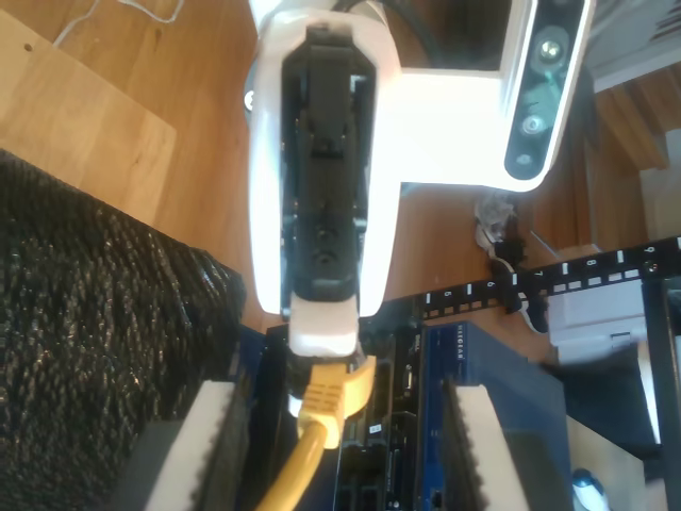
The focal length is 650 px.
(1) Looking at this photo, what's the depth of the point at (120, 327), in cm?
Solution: Around 54.6 cm.
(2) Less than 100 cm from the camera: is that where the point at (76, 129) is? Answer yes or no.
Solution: yes
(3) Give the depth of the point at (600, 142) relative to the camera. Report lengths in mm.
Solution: Maybe 3731 mm.
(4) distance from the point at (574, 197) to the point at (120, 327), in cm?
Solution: About 312.9 cm, straight-line.
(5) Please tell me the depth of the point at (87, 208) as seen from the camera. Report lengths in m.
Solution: The camera is 0.542 m from the point at (87, 208).
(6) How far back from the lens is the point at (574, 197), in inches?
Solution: That's 131.8 in.
